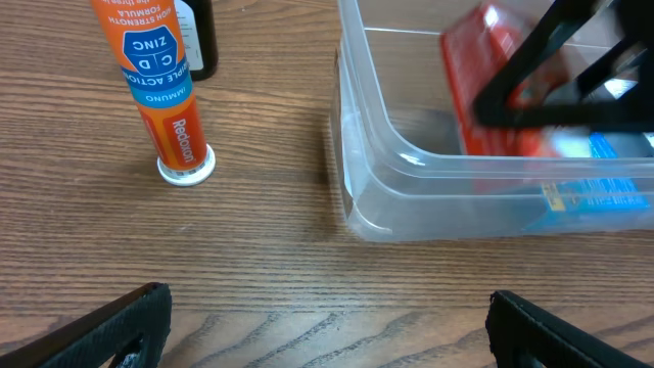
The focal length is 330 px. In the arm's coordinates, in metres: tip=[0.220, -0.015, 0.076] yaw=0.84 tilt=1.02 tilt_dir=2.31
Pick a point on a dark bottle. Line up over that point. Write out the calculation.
Dark bottle: at (202, 64)
Going straight down, the gripper lands at: (297, 341)
Error right in the image ≈ -0.082 m
Error up in the image ≈ 0.179 m
Image right, in the arm's axes = (cos(yaw), sin(yaw)) = (cos(0.84), sin(0.84)) = (0.667, 0.745)
Image up, in the arm's axes = (-sin(yaw), cos(yaw)) = (-0.745, 0.667)
Move = error right × image right + error up × image up = -0.082 × (0.667, 0.745) + 0.179 × (-0.745, 0.667) = (-0.188, 0.058) m
Target = tip + move = (0.220, -0.015) + (-0.188, 0.058) = (0.032, 0.043) m
Distance to move = √((-0.188)² + 0.058²) = 0.197 m
Already lined up (within 0.02 m)? 0.197 ≥ 0.02, so no
